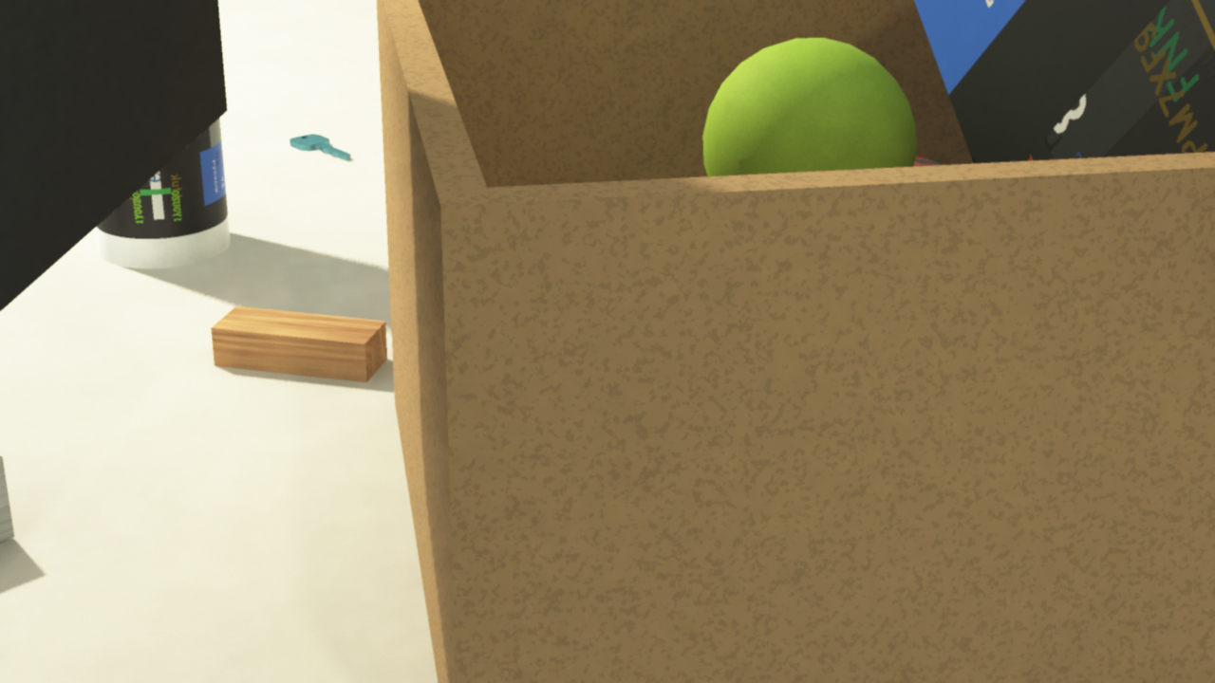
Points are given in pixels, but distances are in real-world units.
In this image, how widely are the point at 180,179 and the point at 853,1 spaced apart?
1.106 ft

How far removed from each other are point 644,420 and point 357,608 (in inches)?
6.85

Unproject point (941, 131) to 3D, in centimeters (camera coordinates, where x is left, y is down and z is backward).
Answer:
(-12.9, -8.1, -65.3)

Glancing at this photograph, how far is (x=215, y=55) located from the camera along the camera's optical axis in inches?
20.28

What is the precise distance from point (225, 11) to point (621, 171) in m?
0.762

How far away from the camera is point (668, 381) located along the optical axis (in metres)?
0.394

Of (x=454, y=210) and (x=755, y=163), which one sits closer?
(x=454, y=210)

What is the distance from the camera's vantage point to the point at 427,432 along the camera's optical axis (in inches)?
18.38

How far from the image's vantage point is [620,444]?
0.398 meters

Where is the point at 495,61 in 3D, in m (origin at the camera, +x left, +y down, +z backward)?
(0.040, -0.101, -0.611)

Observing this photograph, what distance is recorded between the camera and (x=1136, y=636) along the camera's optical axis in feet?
1.472

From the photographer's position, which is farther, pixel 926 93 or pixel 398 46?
pixel 926 93

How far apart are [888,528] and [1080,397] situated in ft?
0.187

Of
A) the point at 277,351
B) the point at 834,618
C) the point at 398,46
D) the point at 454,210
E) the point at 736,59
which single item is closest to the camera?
the point at 454,210

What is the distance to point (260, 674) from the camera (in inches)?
19.64

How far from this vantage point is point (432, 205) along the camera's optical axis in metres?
0.392

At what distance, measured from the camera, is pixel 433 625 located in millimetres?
500
